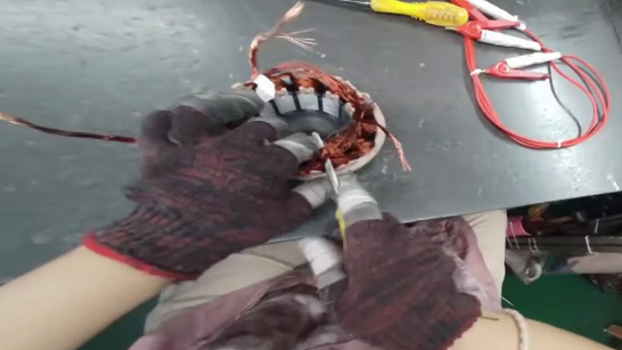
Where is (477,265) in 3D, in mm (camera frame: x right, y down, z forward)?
(217, 176, 477)

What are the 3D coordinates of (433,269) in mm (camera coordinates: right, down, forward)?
(73, 84, 232)

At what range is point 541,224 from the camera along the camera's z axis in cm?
74.7

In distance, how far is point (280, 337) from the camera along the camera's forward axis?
0.323 metres

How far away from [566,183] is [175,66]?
0.400 metres

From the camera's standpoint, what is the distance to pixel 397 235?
246 millimetres

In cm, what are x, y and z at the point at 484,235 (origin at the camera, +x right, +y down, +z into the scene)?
(25.9, 13.5, 54.0)

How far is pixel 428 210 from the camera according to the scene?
0.346 m

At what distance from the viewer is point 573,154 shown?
1.119 feet

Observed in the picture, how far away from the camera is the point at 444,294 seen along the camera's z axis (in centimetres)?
22.8

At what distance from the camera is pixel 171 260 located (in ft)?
0.888

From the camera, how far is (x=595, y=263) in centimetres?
55.0

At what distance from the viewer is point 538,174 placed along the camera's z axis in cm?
34.2
